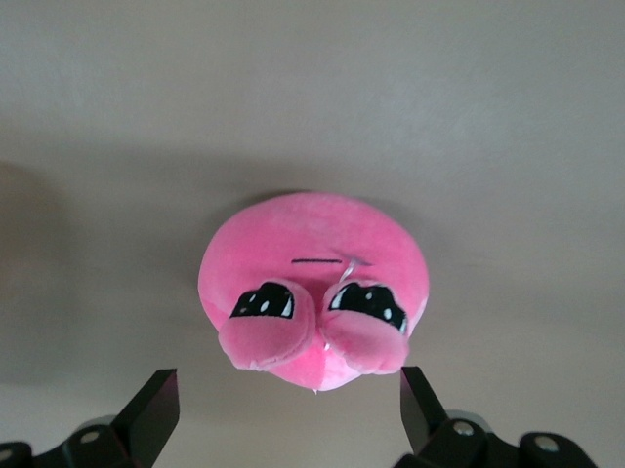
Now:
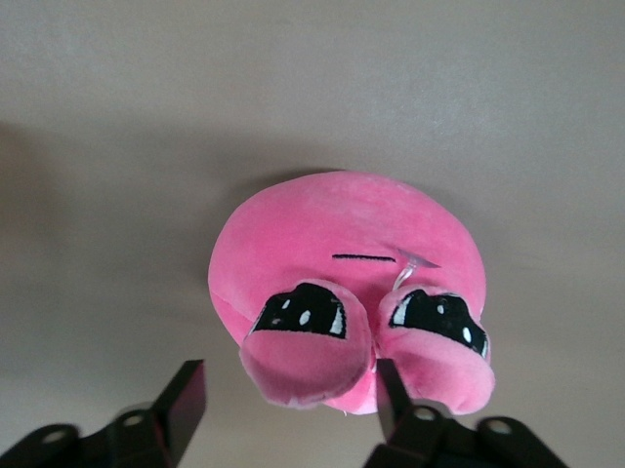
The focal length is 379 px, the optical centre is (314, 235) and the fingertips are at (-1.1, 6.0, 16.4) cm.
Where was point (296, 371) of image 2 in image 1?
[255, 343]
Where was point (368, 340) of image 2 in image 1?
[312, 321]
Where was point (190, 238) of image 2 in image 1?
[184, 253]
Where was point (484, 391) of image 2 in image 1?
[398, 354]
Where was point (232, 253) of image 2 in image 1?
[215, 264]
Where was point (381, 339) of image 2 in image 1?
[322, 320]
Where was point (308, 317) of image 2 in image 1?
[266, 305]
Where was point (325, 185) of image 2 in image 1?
[288, 205]
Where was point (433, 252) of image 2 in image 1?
[373, 254]
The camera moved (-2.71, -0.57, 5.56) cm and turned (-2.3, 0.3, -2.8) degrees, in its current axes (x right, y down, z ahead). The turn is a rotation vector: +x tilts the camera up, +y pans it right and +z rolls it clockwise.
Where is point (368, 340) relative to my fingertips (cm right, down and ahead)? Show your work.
Match in image 1: (312, 321)
Lens distortion: small
Corrected for the turn = (312, 321) rotated by (2.3, -0.3, 2.8) degrees = (306, 305)
Disparity in x = 306 - 368 = -62 px
Pixels from centre = 306 - 314 = -8 px
Depth = (focal length * move right - pixels from centre * move ahead) / disparity = (379 * (-2.71) - (-8) * 5.56) / (-62) = (-1027.09 - (-44.48)) / (-62) = -982.61 / (-62) = 15.8 cm
Right of the camera = (x - centre x) * depth / focal length = (368 - 314) * 15.8 / 379 = 2.3 cm
Down from the camera = (y - centre y) * depth / focal length = (340 - 235) * 15.8 / 379 = 4.4 cm
From the fingertips = (right, down, depth) - fingertips = (2.3, 4.4, 15.8) - (-1.1, 6.0, 16.4) = (3.4, -1.6, -0.6) cm
Between the fingers? maybe
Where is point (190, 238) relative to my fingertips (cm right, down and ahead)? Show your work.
Match in image 1: (184, 253)
Lens distortion: small
Corrected for the turn = (184, 253) rotated by (2.3, -0.3, 2.8) degrees = (182, 231)
Disparity in x = 182 - 190 = -8 px, too small to triangulate
Depth by eye ~ 32.7 cm
Right of the camera = (x - centre x) * depth / focal length = (190 - 314) * 32.7 / 379 = -10.7 cm
Down from the camera = (y - centre y) * depth / focal length = (238 - 235) * 32.7 / 379 = 0.3 cm
From the fingertips = (right, down, depth) - fingertips = (-10.7, 0.3, 32.7) - (-1.1, 6.0, 16.4) = (-9.6, -5.7, 16.3) cm
Between the fingers? no
